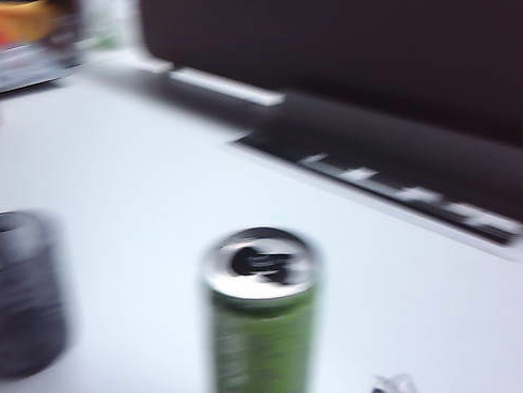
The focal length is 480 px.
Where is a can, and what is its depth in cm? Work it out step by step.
Location: (259, 271)
Edge pixels: (214, 344), (310, 344)
Size in the image = 310 - 214 = 96 px
Physical size: about 4.6 cm
Depth = focal length * physical size / size in the image = 480 * 4.6 / 96 = 23.0 cm
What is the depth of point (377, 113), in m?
0.591
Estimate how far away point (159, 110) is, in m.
0.801
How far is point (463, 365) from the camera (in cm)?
34.4
